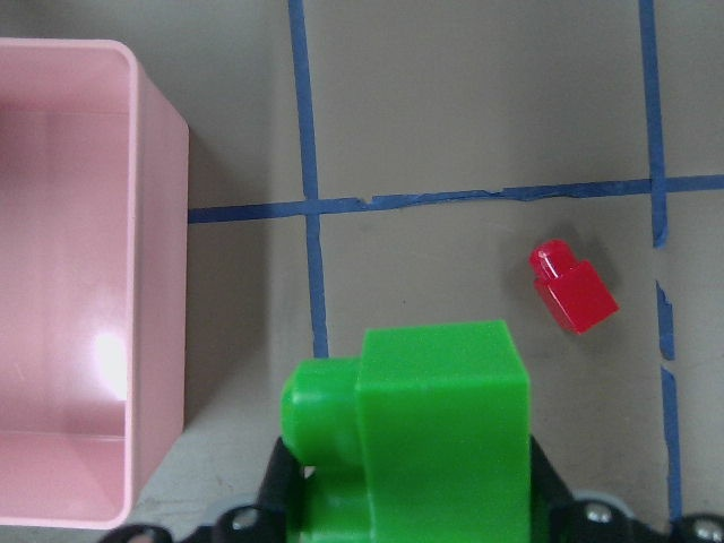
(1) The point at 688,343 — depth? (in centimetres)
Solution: 36.0
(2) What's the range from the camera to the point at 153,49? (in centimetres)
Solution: 35.7
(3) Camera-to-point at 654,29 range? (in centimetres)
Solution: 35.4
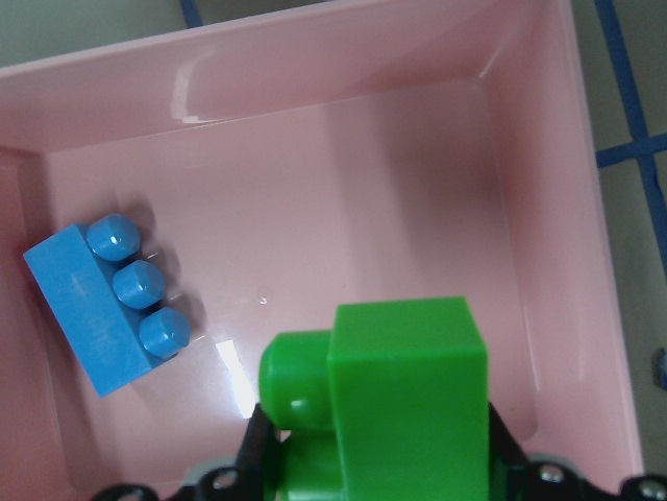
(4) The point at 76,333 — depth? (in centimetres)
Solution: 26.7
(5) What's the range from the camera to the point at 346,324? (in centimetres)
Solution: 13.5
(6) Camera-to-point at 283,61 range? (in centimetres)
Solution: 23.3
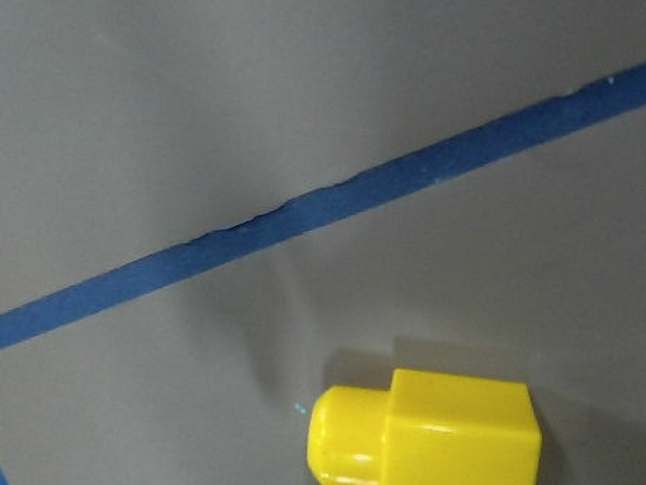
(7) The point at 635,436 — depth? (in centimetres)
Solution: 17.3
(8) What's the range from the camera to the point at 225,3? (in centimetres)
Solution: 16.6
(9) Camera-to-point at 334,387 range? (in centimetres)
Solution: 17.5
